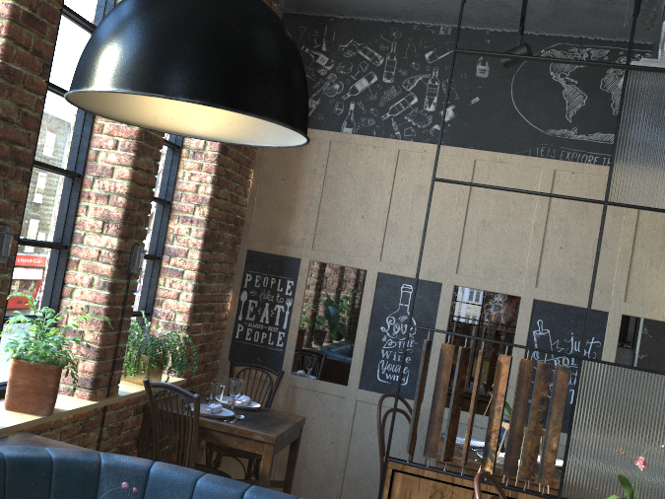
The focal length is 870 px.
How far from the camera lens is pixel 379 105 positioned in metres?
5.84

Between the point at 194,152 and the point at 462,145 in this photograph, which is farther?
the point at 462,145

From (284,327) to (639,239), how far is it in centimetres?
227

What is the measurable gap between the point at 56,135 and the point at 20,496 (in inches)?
65.5

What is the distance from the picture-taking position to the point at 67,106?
382cm

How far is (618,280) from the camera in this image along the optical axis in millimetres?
5516

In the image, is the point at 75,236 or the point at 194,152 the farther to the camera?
the point at 194,152

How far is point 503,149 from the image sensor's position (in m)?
5.69

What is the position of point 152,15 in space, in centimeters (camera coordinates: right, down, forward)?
(-34, -45, 161)

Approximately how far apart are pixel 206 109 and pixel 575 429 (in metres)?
2.47

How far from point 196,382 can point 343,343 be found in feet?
3.28

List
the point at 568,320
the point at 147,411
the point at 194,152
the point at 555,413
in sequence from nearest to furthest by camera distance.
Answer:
the point at 555,413 < the point at 147,411 < the point at 194,152 < the point at 568,320

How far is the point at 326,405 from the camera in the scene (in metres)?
5.78

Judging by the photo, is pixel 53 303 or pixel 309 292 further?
pixel 309 292

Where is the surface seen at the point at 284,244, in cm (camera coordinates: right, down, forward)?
(-33, -4, 588)

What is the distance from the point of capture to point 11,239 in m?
2.90

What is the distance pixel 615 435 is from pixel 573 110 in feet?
8.09

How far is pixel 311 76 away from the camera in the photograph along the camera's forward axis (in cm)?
593

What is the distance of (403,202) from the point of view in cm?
576

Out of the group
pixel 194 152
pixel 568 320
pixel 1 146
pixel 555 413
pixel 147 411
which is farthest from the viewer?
pixel 568 320

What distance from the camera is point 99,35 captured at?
1662mm

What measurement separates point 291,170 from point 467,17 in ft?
4.90

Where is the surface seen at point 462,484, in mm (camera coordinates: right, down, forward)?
(552, 1008, 3884)
